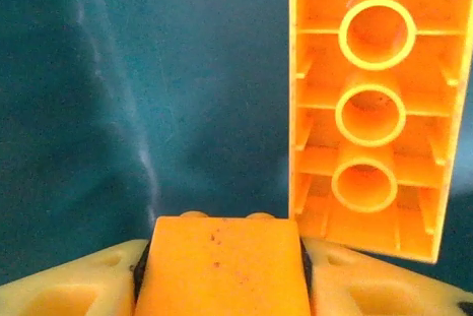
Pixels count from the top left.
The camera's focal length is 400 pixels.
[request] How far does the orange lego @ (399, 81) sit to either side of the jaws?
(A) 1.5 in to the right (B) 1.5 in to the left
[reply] A
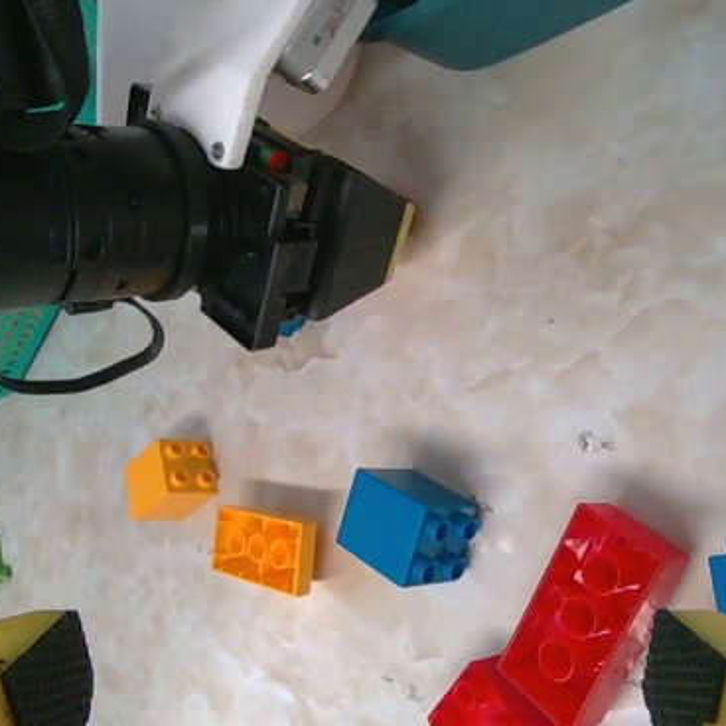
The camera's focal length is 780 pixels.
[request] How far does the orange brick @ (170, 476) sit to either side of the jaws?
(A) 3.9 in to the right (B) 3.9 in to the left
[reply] B
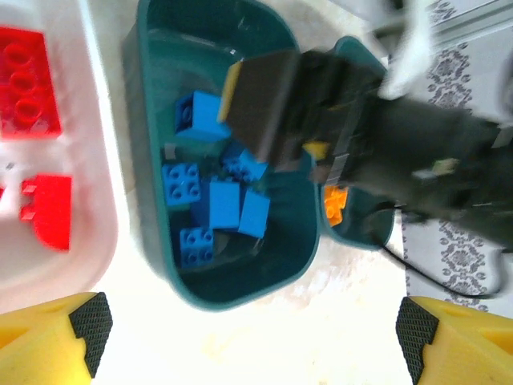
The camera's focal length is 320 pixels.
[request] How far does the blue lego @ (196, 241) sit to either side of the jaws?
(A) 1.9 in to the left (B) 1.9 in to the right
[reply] A
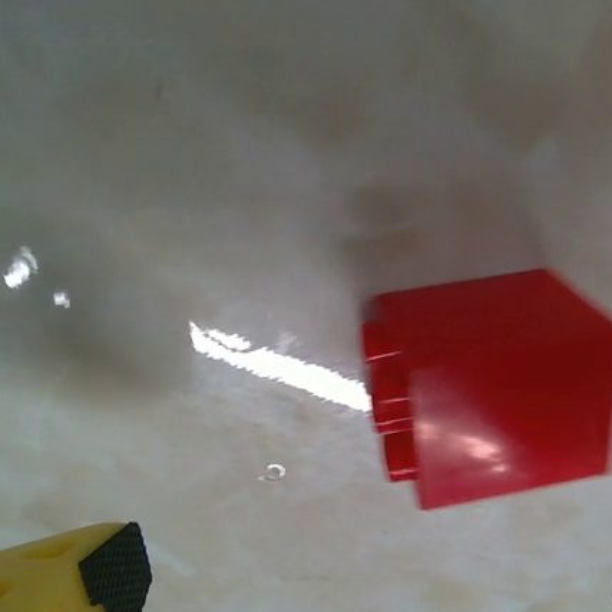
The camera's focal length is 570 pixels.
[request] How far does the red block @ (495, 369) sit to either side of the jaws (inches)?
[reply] 0.7 in to the right.
